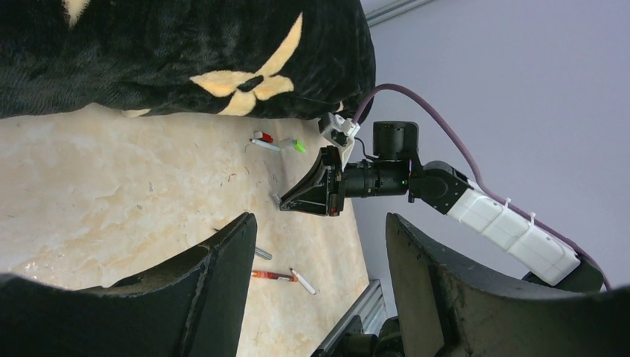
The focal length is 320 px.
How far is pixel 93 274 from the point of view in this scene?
10.76 inches

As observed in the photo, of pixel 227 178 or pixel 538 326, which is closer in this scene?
pixel 538 326

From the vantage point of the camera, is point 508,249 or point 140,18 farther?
point 508,249

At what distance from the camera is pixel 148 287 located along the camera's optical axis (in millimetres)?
64

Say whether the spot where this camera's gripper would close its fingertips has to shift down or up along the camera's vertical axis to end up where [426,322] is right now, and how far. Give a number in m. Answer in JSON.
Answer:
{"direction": "down", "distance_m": 0.022}

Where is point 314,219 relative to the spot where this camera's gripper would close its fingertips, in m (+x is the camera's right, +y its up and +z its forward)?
(-0.012, -0.066, 0.516)

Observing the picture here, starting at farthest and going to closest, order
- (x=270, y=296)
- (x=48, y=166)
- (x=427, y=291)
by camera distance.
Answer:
(x=270, y=296)
(x=48, y=166)
(x=427, y=291)

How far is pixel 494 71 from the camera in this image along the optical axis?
789mm

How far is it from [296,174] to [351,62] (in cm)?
24.2

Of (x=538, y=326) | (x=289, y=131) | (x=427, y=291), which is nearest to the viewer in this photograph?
(x=538, y=326)

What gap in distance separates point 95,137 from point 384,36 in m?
0.799

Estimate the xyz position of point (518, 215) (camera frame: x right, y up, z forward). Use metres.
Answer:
(0.290, -0.054, 0.465)

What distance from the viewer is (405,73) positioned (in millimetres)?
878

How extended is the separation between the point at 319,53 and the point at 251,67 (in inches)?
4.69

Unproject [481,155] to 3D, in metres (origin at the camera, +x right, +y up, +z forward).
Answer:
(0.411, 0.059, 0.812)

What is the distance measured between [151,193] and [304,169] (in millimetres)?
363

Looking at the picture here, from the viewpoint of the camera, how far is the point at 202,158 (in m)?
0.417

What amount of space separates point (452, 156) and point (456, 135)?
7.9 centimetres

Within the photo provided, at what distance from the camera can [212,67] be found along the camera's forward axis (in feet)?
0.923

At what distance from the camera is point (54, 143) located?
0.879ft

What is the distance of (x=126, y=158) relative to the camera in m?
0.323

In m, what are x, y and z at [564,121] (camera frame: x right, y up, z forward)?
(0.566, 0.132, 0.736)

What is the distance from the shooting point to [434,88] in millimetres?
849

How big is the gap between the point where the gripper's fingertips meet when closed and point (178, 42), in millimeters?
182

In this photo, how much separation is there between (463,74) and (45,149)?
850 mm

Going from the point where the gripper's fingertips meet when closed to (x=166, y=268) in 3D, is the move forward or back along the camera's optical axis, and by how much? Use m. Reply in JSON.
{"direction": "back", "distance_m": 0.066}

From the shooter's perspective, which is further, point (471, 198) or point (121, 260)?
point (471, 198)
